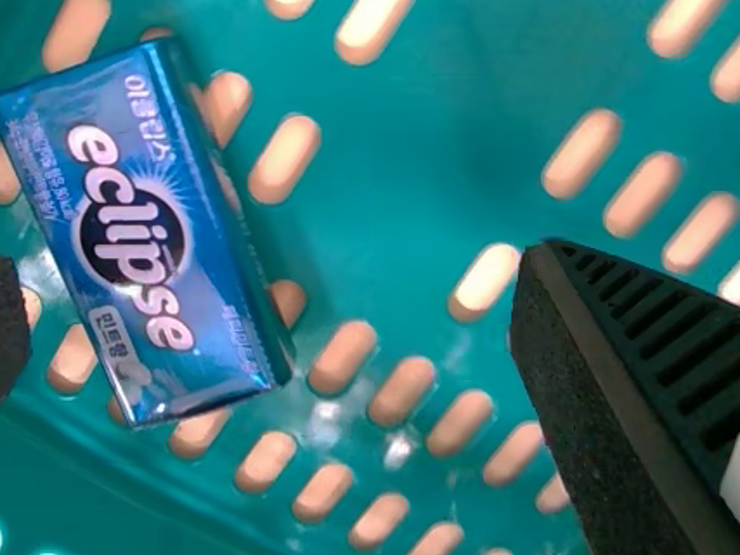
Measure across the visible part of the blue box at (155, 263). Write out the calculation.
Real size ≈ 7.8 cm
Edges: (80, 66), (211, 408)
Size in the image = √((211 - 80)² + (408 - 66)²) = 366 px
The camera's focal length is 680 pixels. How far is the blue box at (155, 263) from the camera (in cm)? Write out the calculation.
Depth = focal length · real size / size in the image = 680 · 7.8 / 366 = 14.5 cm
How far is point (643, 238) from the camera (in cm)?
16.1
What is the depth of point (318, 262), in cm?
16.3
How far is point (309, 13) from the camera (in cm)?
14.7
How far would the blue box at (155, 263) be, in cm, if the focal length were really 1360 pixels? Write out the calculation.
Depth = focal length · real size / size in the image = 1360 · 7.8 / 366 = 29.0 cm
